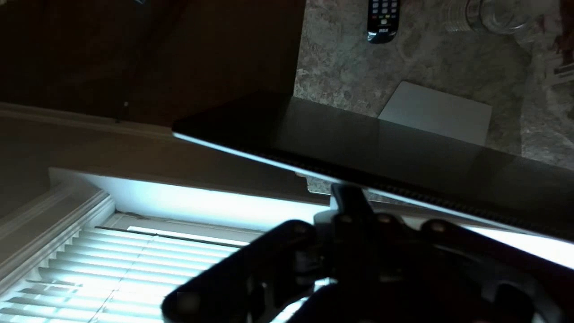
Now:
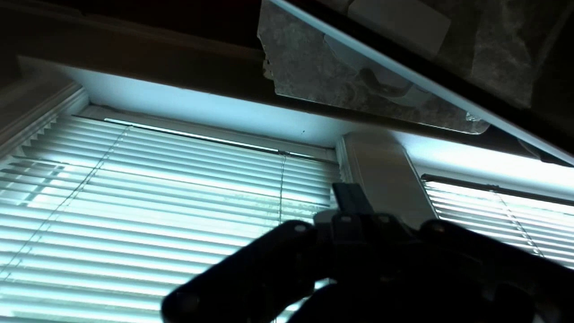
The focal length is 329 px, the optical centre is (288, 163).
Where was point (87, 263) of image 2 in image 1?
out of view
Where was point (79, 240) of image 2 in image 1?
out of view
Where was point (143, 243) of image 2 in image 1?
out of view
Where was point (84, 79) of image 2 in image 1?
[111, 186]
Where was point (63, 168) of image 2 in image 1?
[77, 291]
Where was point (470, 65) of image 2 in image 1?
[518, 150]
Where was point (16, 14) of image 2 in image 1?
[55, 127]
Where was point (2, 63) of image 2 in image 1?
[33, 176]
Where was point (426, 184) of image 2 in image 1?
hidden
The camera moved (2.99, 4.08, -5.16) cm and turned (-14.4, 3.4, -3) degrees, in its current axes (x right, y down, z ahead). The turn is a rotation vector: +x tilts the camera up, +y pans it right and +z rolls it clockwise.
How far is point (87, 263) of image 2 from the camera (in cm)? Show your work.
Same point in image 1: out of view, so can't triangulate
Estimated depth ≈ 42.0 cm
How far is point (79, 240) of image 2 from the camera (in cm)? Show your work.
Same point in image 1: out of view, so can't triangulate
Estimated depth ≈ 44.3 cm
